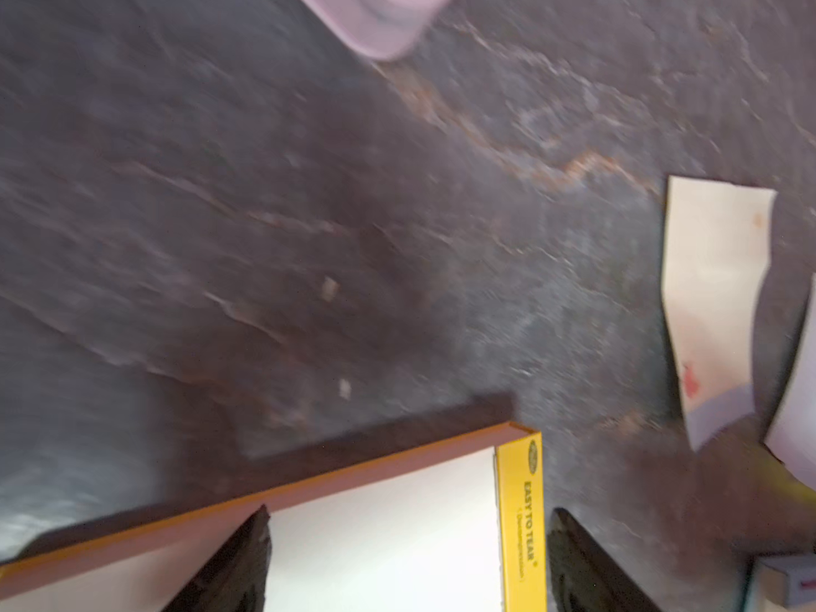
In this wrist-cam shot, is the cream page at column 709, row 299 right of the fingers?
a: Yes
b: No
a: Yes
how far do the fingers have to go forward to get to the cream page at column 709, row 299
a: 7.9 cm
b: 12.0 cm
b: 12.0 cm
